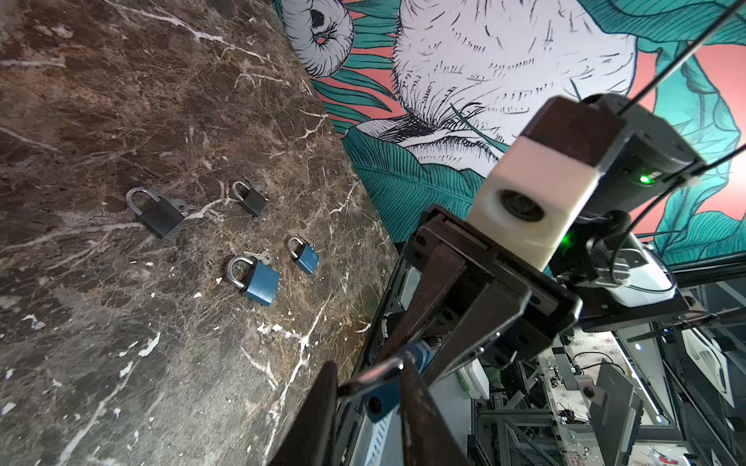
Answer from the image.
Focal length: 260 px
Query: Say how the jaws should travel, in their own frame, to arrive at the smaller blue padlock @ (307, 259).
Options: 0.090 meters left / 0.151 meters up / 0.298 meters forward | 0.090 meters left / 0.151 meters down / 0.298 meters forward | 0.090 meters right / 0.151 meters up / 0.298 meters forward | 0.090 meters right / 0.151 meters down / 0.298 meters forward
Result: 0.090 meters left / 0.151 meters down / 0.298 meters forward
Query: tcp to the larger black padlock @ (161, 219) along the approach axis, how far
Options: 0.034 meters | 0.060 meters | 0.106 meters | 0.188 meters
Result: 0.188 meters
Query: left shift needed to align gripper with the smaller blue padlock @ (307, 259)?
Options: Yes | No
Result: Yes
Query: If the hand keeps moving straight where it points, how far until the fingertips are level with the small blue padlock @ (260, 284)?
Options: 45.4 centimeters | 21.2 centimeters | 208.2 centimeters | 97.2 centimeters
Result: 21.2 centimeters
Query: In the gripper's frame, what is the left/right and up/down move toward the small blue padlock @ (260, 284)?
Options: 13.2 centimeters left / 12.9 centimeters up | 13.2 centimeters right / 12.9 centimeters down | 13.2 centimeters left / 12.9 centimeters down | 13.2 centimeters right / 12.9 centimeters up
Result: 13.2 centimeters left / 12.9 centimeters down
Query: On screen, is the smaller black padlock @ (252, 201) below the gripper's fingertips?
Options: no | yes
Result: no
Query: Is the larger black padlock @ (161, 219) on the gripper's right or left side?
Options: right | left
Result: left
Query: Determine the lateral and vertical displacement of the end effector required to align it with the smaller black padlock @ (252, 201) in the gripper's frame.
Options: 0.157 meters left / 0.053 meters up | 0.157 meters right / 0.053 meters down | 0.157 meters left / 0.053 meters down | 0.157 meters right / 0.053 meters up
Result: 0.157 meters left / 0.053 meters down
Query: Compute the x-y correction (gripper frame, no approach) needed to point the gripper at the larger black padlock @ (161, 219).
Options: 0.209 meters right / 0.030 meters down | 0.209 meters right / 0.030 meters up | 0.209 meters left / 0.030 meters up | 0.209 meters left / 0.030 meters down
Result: 0.209 meters left / 0.030 meters down
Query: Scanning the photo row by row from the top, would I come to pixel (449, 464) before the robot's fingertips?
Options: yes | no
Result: no
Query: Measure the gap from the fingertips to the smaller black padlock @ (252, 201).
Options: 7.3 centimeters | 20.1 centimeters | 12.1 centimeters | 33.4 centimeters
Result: 33.4 centimeters
